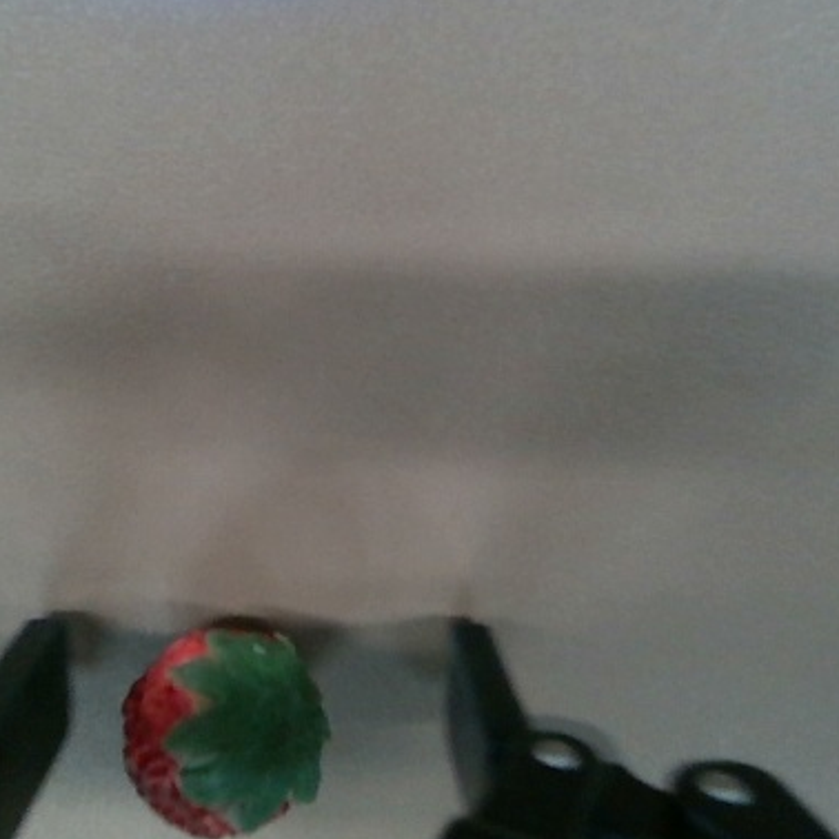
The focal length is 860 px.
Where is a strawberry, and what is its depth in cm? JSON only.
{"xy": [229, 726], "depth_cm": 13.1}
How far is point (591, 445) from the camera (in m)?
0.135
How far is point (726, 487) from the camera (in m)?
0.137
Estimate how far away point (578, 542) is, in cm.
14.0
